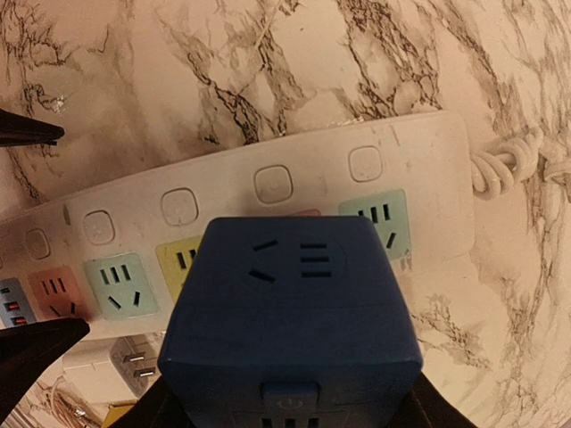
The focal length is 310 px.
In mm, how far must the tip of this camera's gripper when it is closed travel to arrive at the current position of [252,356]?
42

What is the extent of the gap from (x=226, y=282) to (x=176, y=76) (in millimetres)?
115

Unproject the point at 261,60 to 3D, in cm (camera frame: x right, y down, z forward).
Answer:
(-0.8, -7.7, 14.4)

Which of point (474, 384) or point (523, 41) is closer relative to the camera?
point (523, 41)

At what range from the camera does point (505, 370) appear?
0.708 ft

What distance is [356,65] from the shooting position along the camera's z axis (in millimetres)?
148

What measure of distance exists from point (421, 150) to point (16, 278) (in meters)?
0.22

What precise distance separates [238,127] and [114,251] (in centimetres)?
8.5

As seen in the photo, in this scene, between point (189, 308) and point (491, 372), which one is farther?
point (491, 372)

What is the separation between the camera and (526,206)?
0.18 meters

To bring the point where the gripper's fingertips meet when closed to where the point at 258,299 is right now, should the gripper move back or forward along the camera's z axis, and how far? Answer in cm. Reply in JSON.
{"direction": "back", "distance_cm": 2.1}

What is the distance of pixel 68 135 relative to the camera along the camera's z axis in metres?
0.14

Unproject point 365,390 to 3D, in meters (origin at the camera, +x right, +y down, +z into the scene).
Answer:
(0.020, 0.041, 0.061)

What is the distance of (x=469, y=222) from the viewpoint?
0.14 metres

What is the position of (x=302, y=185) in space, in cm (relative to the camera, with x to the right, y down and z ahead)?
(1.0, -1.1, 12.9)

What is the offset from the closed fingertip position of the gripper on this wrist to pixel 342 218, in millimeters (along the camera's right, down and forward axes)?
(21, -50, 11)

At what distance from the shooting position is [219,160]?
4.88 inches

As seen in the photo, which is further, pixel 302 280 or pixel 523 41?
pixel 523 41

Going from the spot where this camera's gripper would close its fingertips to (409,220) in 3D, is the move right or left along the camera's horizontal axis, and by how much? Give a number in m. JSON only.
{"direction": "right", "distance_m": 0.060}

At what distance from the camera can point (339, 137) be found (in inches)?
4.95

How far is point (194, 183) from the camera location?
12.5cm

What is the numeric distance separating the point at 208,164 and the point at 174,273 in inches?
2.04

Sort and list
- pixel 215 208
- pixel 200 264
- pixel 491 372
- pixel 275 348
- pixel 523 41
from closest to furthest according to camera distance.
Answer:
pixel 275 348 < pixel 200 264 < pixel 215 208 < pixel 523 41 < pixel 491 372

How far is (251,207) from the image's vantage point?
129mm

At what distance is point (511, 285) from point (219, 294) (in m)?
0.23

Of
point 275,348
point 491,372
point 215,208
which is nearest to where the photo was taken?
point 275,348

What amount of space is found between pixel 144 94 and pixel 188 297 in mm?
117
